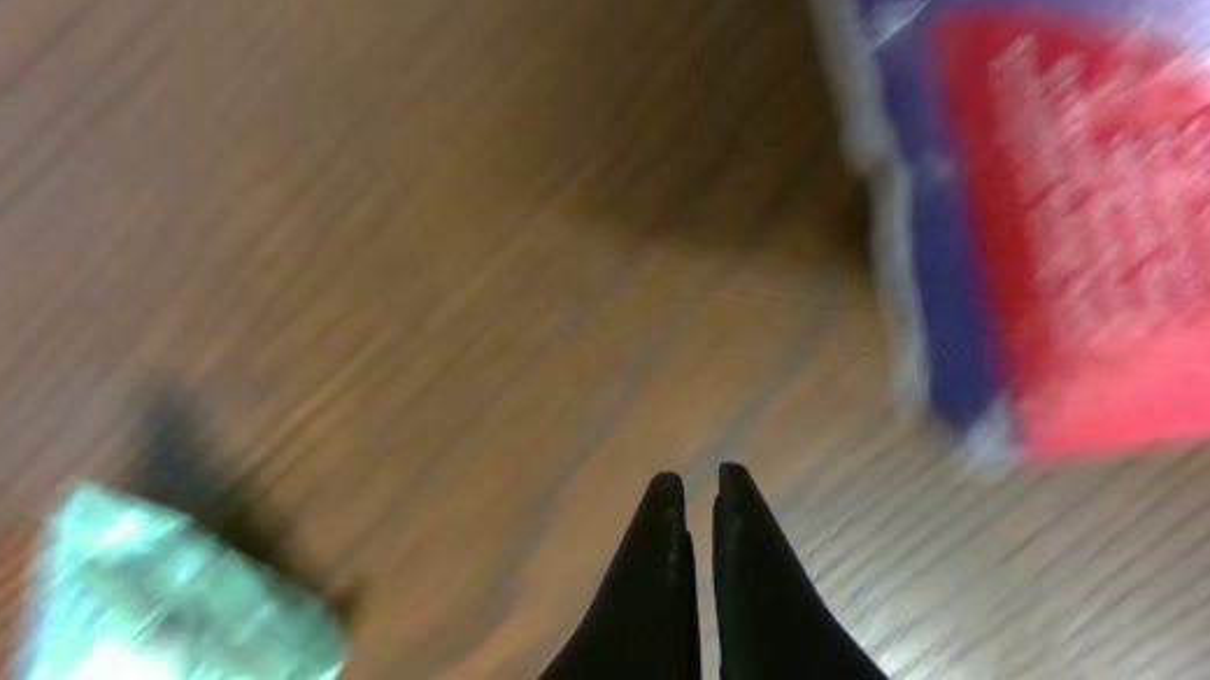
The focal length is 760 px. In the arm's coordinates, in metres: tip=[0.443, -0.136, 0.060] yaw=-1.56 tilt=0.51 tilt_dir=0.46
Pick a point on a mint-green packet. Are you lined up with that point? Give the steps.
Mint-green packet: pixel (159, 608)
Spot straight below the gripper: (758, 428)
Gap right in the picture: about -0.139 m
Gap up in the picture: about -0.047 m
Picture right, in the arm's axes = (cos(yaw), sin(yaw)) = (cos(-1.56), sin(-1.56)) = (0.011, -1.000)
Picture up, in the arm's axes = (-sin(yaw), cos(yaw)) = (1.000, 0.011)
Move = gap right * picture right + gap up * picture up = -0.139 * (0.011, -1.000) + (-0.047) * (1.000, 0.011) = (-0.049, 0.138) m
Target = tip + move = (0.443, -0.136) + (-0.049, 0.138) = (0.394, 0.002) m
Length of the move = sqrt((-0.049)^2 + 0.138^2) = 0.146 m
Lined up (within 0.02 m)? 0.146 >= 0.02, so no
